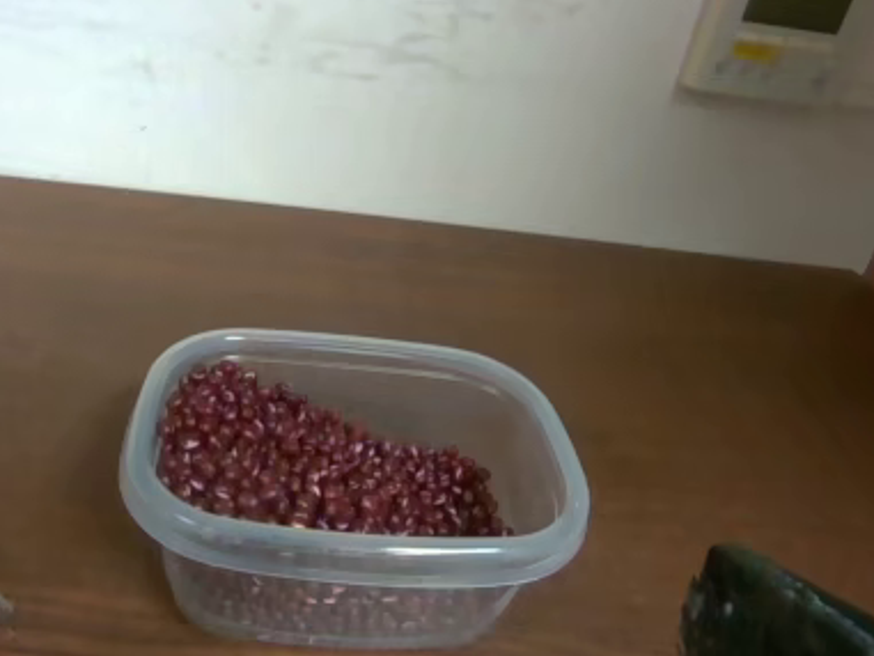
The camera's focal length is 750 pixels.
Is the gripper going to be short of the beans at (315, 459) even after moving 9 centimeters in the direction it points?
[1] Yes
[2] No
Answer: [1]
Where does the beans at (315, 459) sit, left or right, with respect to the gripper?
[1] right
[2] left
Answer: [2]
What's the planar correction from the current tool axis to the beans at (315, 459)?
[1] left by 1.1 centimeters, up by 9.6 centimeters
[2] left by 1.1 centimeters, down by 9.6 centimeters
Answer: [2]
